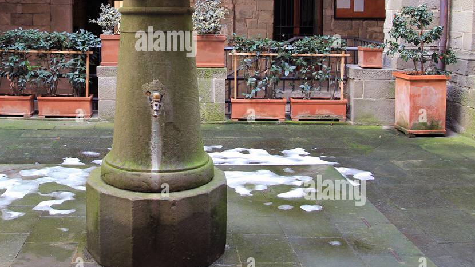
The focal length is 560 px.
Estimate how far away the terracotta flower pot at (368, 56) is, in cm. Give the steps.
Edge pixels: (358, 57), (382, 57)
True span ≈ 25.9 cm
Span in the image = 382 − 358 = 24 px
Depth = focal length × true span ÷ span in the image = 560 × 25.9 ÷ 24 = 604.3 cm
